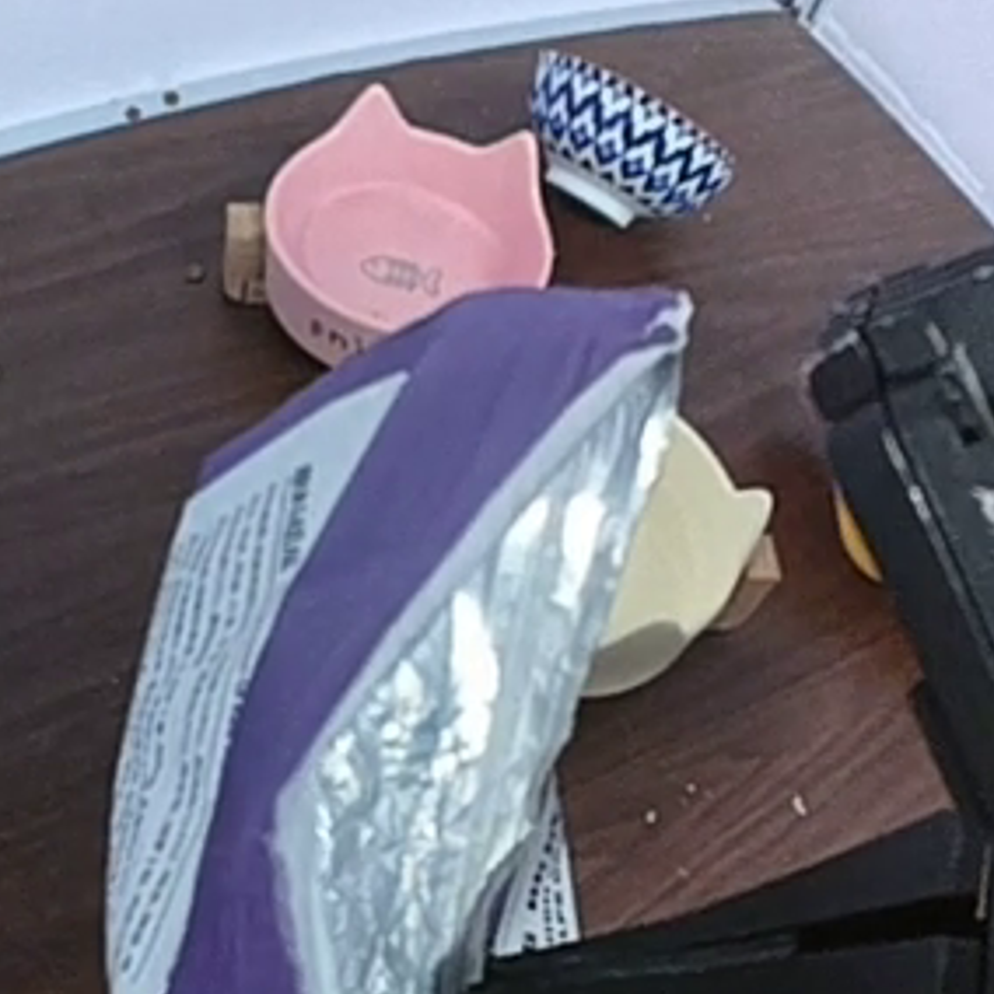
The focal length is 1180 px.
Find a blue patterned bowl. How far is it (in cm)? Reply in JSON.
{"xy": [624, 152], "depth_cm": 52.2}
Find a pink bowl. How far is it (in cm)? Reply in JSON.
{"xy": [393, 222], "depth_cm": 53.1}
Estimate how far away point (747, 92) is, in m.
0.69
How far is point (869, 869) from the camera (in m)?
0.14
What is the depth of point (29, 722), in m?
0.42
